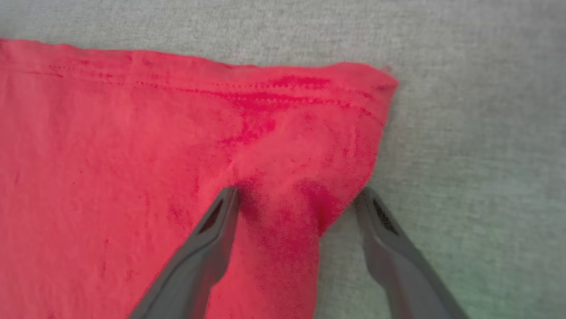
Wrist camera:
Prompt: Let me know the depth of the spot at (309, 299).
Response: 0.105 m

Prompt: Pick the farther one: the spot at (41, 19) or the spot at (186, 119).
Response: the spot at (41, 19)

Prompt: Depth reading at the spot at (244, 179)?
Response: 0.118 m

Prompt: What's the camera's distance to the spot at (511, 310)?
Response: 0.086 m

